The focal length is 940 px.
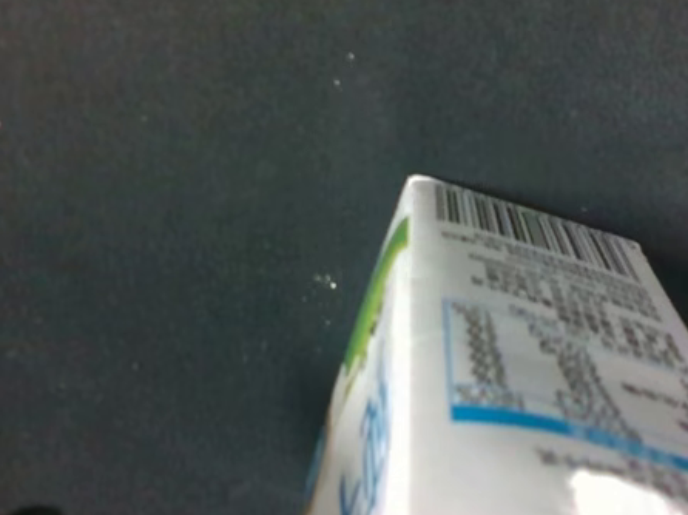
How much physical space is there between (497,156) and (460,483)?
9.7 cm

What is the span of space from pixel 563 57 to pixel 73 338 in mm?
103

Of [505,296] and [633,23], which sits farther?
[633,23]

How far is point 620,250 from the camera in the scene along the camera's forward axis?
15.1 cm

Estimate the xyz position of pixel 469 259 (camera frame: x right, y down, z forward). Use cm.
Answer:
(1.7, 0.0, 12.3)

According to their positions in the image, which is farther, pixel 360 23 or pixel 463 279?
pixel 360 23

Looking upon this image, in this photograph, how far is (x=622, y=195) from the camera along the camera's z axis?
0.535ft

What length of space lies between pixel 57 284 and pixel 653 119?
111 mm

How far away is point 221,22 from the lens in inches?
6.31

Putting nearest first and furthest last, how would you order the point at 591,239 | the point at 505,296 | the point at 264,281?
the point at 505,296
the point at 591,239
the point at 264,281

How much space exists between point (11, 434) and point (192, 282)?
0.165ft

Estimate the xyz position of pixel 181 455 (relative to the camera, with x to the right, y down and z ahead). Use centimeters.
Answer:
(-3.2, 4.0, 18.8)

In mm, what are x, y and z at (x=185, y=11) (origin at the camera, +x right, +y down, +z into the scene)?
(-26, -41, 160)

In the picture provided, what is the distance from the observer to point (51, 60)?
0.165m

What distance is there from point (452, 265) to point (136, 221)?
7.4 centimetres

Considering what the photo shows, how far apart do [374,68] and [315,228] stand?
3.0 cm

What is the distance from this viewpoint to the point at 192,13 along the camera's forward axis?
0.526ft

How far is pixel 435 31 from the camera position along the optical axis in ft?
0.517

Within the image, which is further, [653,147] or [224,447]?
[224,447]

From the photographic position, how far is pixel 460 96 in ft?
0.526

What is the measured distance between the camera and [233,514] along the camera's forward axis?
19.2 centimetres

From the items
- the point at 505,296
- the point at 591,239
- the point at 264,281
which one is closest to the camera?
the point at 505,296

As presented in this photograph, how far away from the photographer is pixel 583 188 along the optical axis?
16.3cm
